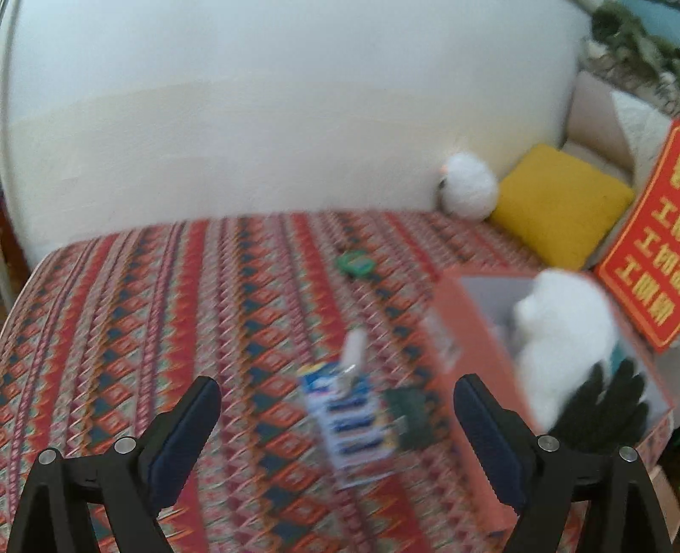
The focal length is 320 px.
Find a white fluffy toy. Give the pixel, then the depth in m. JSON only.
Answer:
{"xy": [565, 336], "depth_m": 0.279}

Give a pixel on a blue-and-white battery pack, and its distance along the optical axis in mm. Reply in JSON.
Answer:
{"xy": [353, 421], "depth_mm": 334}

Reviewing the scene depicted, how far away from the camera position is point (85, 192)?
548 mm

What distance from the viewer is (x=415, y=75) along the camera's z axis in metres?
0.611

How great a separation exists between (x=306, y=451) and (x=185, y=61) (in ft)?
2.342

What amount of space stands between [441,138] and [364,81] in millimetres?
258

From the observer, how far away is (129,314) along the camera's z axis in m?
0.397

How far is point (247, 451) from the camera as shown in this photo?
11.36 inches

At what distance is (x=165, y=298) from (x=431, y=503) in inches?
17.78

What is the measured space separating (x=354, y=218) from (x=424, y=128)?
30.2 centimetres

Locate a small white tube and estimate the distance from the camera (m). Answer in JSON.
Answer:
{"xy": [355, 349], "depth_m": 0.390}

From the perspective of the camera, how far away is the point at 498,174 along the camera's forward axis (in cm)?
84.1

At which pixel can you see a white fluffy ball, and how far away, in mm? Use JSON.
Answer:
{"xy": [468, 187], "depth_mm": 730}

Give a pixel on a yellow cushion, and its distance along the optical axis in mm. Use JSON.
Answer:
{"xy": [561, 204], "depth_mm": 668}

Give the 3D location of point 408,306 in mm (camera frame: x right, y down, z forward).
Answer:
(107, 33, 496)

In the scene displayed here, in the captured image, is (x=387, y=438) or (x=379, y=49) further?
(x=379, y=49)

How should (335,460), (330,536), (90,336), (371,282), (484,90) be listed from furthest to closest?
(484,90), (371,282), (90,336), (335,460), (330,536)

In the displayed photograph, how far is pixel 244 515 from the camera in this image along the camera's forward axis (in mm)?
235

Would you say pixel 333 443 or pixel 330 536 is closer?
pixel 330 536

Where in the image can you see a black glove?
(608, 409)

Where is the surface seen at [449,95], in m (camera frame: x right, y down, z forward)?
(0.271, -0.477, 0.657)

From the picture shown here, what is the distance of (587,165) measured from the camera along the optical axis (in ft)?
2.140

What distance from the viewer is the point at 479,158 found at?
79.1cm
